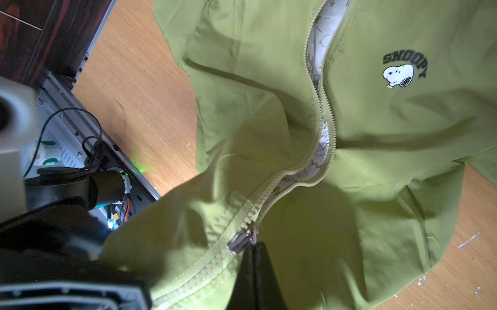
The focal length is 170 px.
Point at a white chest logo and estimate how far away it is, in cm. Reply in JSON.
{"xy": [399, 74], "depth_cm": 21.3}
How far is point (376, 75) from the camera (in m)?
0.232
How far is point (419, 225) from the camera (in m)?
0.210
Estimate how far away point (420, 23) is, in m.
0.199
